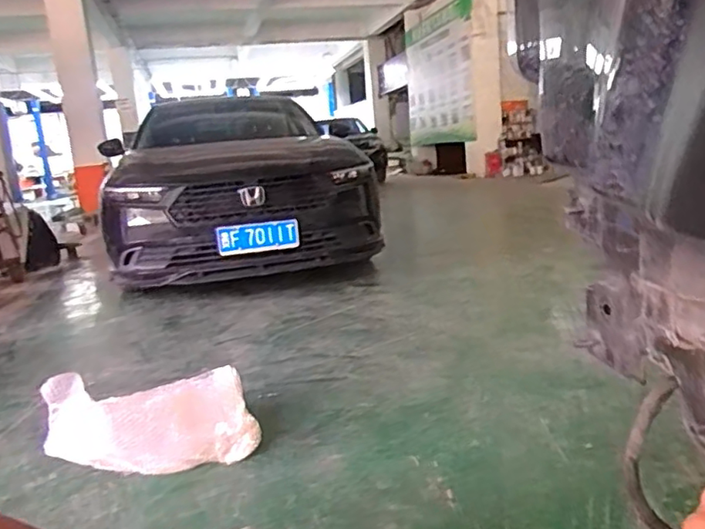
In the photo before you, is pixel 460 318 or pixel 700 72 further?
pixel 460 318

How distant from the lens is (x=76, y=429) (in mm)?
1401

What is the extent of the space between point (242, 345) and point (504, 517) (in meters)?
1.537

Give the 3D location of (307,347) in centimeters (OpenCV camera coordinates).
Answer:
(-20.1, 36.9, 260.7)

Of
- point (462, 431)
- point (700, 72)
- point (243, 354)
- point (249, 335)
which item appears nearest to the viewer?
point (700, 72)

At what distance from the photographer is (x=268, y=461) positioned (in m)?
1.628

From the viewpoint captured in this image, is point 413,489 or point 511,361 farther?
point 511,361

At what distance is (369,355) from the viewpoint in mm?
2489

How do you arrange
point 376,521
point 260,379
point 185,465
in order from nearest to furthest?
point 376,521 → point 185,465 → point 260,379

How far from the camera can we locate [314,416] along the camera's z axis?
6.245 feet

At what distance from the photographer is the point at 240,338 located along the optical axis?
8.915ft

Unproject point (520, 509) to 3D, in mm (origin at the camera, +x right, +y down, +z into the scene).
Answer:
(390, 569, 1361)

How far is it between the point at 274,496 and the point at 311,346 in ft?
3.850

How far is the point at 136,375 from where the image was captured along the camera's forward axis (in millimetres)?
2352

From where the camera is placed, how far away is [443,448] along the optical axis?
1.660 metres

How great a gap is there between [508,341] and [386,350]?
1.765ft

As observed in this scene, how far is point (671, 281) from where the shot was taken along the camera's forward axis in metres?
0.244

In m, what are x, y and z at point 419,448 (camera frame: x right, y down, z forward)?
(0.190, 0.523, 1.663)

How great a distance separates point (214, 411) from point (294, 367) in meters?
0.763

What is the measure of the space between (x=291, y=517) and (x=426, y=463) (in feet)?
1.337

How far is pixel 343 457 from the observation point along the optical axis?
5.353 feet

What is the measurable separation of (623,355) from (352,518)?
3.699ft

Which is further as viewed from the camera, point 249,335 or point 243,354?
point 249,335
